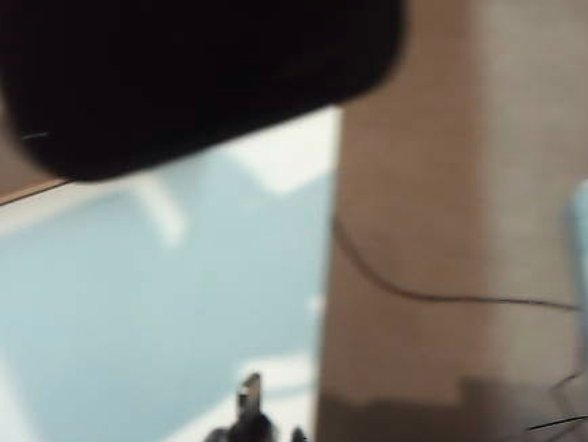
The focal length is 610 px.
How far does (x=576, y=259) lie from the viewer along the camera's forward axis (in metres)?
0.397

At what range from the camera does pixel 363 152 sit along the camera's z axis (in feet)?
4.205

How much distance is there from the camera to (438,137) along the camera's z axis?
132.3 centimetres

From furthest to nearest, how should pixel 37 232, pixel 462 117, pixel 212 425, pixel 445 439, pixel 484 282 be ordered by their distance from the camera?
1. pixel 462 117
2. pixel 484 282
3. pixel 445 439
4. pixel 37 232
5. pixel 212 425

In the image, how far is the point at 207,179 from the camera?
0.377 metres

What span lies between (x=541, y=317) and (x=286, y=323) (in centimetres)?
96.6

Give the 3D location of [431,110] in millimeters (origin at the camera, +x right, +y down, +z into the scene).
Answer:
(306, -246, 1354)

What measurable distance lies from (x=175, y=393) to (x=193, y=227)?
95 millimetres

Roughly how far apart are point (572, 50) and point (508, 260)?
2.079 feet

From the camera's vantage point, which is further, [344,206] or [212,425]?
[344,206]

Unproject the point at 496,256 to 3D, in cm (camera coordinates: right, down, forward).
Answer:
(40.2, 7.1, 121.2)

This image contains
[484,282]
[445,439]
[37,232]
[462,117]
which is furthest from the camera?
[462,117]

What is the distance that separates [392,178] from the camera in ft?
4.138

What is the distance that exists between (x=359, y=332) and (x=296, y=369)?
0.799 meters

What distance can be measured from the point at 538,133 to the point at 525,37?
28.9 centimetres

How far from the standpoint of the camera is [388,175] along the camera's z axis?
126.4 cm

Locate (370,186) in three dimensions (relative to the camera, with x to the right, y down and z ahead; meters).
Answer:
(0.156, -0.071, 1.247)

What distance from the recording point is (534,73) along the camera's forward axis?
1447mm

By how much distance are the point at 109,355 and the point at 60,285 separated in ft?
0.157

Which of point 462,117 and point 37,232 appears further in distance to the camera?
point 462,117

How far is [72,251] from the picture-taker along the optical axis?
0.343 m

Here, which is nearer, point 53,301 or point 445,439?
point 53,301

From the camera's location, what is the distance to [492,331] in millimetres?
1143
